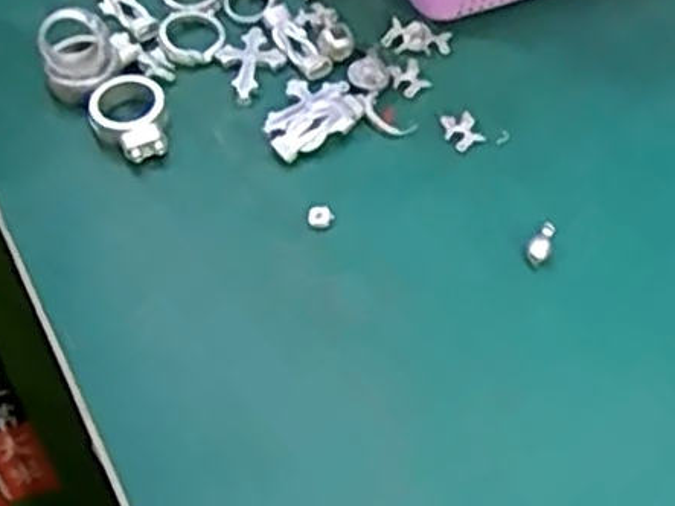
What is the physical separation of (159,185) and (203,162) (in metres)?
0.018

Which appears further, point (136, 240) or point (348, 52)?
point (348, 52)

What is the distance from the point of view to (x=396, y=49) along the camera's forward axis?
35.8 cm

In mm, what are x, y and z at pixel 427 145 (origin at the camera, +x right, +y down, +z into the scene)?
(31, -37, 335)

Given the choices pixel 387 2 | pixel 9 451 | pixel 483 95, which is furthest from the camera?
pixel 9 451

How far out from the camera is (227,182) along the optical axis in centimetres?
32.8

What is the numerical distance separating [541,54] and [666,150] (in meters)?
0.060

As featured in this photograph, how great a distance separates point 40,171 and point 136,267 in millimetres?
54

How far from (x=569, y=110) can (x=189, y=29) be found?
14.4 cm

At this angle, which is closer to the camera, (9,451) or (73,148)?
(73,148)

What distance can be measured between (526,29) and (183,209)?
0.488 feet

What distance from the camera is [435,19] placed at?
36.3cm

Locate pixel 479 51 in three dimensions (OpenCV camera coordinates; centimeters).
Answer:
(5.3, -7.5, 36.1)

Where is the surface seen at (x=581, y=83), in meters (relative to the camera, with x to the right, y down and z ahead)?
(0.089, -0.062, 0.352)

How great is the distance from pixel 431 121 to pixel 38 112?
5.49 inches

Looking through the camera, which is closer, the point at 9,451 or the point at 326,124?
the point at 326,124

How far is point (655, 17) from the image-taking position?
0.371 metres

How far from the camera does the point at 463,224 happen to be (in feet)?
1.030

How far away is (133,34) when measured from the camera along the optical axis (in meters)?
0.362

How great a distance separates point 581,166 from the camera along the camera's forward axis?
329 mm

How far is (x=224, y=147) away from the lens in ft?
1.110

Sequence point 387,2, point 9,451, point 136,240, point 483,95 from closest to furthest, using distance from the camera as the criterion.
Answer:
point 136,240
point 483,95
point 387,2
point 9,451

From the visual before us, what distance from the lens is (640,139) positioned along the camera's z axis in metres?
0.338
